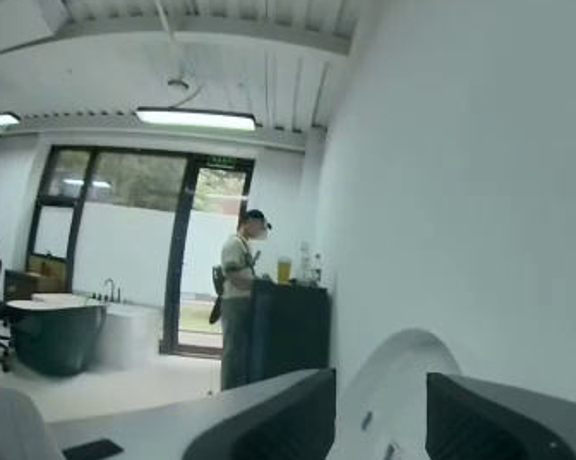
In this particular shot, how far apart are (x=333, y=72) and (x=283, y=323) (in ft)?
7.14

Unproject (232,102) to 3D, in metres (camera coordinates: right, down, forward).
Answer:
(-0.690, -1.438, 2.952)

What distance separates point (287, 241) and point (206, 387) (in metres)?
1.83

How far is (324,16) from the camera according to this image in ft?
5.48

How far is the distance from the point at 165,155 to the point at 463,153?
4011 mm

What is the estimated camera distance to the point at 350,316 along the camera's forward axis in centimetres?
98.5

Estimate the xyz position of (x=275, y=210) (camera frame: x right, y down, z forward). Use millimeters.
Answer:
(-162, -244, 3323)

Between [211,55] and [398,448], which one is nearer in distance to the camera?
[398,448]

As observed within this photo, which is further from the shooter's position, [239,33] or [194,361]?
[194,361]

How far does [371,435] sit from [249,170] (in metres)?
3.49

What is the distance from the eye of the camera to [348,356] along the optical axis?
95.2 centimetres

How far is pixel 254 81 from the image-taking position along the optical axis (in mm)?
2561

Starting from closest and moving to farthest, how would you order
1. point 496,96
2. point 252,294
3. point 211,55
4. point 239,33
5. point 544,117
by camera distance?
point 544,117, point 496,96, point 252,294, point 239,33, point 211,55

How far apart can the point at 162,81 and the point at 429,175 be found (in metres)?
3.17

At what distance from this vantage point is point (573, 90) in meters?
0.14

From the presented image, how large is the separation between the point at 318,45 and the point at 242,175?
6.793 ft

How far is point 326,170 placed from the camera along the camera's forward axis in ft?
7.89

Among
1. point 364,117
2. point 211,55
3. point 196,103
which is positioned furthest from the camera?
point 196,103

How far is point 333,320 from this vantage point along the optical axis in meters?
1.33

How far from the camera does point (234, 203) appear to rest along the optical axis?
3.57 metres

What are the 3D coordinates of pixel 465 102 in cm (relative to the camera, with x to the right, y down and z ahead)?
(28.1, -22.7, 34.3)

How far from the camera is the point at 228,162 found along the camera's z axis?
3614mm

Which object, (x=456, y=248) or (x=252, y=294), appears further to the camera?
(x=252, y=294)
